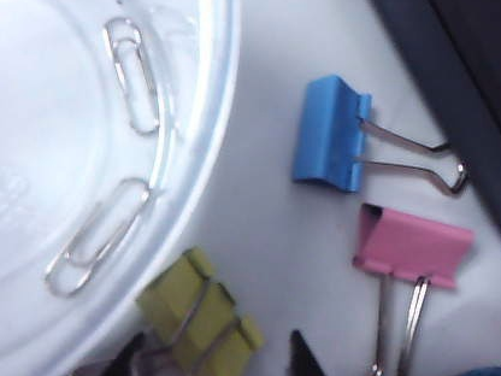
Pick the item nearer the photo's left edge: the blue clip @ [331, 147] or the pink clip @ [413, 250]? Answer: the blue clip
If the photo is trimmed a little at a time from the top, which of the pink clip @ [413, 250] or the blue clip @ [331, 147] gets cut off first? Answer: the blue clip
To move the view from the blue clip @ [331, 147] over to the yellow clip @ [199, 322], should the frame pan right or left? Answer: left
